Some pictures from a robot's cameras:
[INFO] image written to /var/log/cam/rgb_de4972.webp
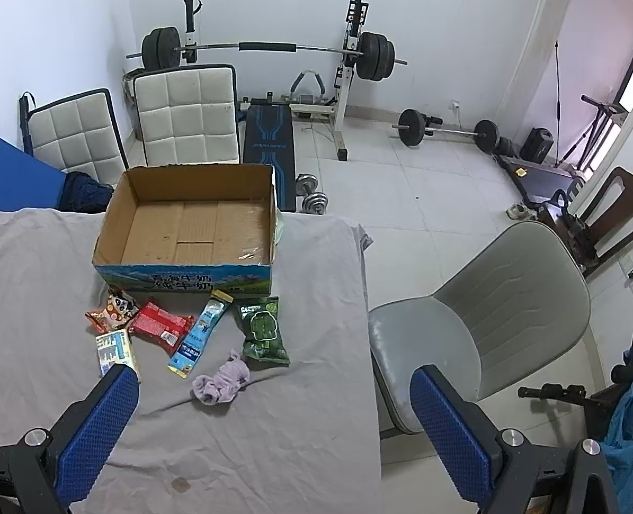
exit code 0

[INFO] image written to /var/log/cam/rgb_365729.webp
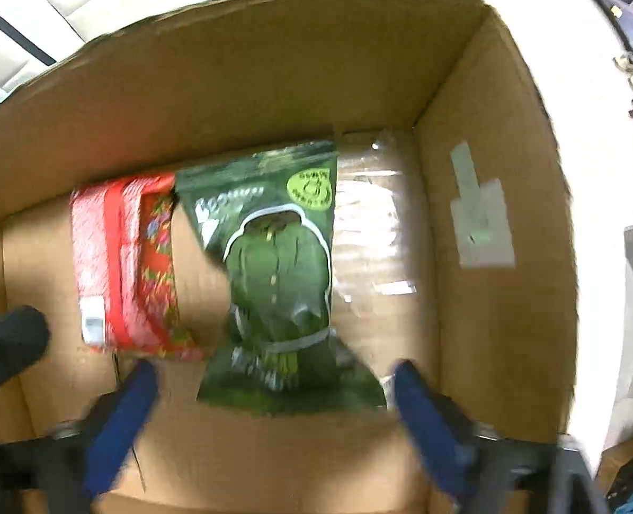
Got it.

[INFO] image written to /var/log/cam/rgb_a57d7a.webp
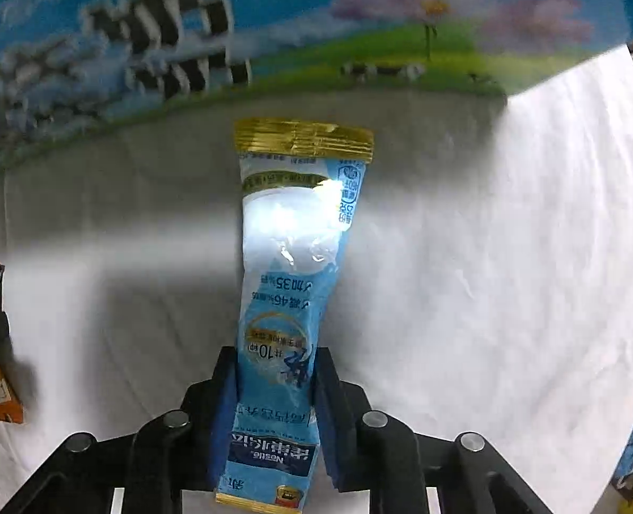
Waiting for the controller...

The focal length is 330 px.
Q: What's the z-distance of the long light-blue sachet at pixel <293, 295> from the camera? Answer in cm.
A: 11.0 cm.
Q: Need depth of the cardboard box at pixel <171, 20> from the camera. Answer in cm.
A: 5.8 cm.
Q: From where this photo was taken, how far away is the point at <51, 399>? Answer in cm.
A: 12.3 cm.
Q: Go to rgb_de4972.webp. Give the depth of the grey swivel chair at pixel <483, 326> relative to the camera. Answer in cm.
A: 92.0 cm.
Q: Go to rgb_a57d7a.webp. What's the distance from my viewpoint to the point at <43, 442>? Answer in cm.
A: 12.5 cm.
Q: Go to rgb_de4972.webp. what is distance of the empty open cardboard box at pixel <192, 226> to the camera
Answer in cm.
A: 68.6 cm.
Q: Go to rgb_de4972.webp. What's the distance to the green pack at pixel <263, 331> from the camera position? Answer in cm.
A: 55.9 cm.
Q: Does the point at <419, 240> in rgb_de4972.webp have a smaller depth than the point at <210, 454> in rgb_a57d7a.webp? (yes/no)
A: No.
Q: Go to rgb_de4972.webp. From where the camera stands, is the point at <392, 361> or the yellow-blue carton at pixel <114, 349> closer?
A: The yellow-blue carton at pixel <114, 349>.
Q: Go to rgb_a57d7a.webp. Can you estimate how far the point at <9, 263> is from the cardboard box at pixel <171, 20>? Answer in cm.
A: 15.4 cm.
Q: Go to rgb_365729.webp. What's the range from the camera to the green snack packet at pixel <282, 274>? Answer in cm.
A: 12.3 cm.
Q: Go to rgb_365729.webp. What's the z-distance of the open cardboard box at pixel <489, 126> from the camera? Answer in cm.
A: 9.2 cm.
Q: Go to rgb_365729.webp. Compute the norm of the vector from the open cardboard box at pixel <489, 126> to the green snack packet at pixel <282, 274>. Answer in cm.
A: 9.3 cm.
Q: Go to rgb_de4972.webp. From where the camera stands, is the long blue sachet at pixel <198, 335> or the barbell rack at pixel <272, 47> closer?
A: The long blue sachet.
